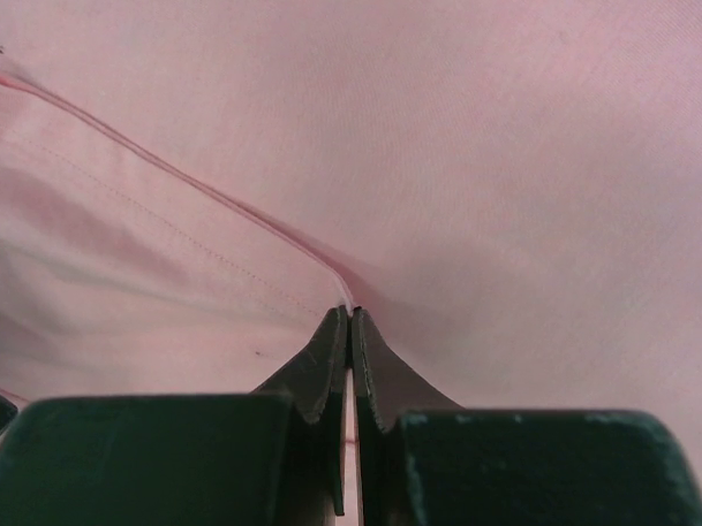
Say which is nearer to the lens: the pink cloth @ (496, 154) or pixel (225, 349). pink cloth @ (496, 154)
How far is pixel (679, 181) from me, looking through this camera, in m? 0.130
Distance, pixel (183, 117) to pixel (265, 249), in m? 0.051
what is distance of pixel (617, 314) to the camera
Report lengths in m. 0.149
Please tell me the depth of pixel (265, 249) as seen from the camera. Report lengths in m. 0.163
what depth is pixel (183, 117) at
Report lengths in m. 0.150
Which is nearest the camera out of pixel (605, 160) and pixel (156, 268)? pixel (605, 160)
